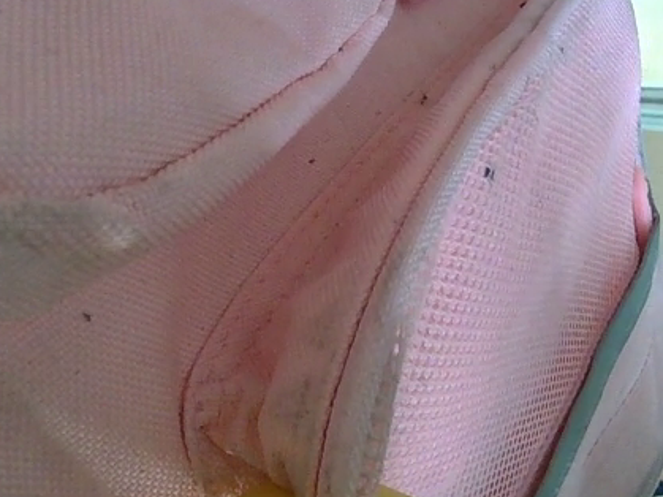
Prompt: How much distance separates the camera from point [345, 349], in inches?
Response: That's 3.2 inches.

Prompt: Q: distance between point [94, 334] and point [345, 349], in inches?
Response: 1.6 inches

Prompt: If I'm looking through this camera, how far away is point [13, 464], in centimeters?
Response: Point [13, 464] sits about 8.6 centimeters away.

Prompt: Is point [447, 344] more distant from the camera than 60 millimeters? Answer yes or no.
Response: Yes.

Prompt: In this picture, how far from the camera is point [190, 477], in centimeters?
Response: 9.9 centimeters or so.

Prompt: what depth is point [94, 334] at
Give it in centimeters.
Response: It's 9.5 centimeters away.

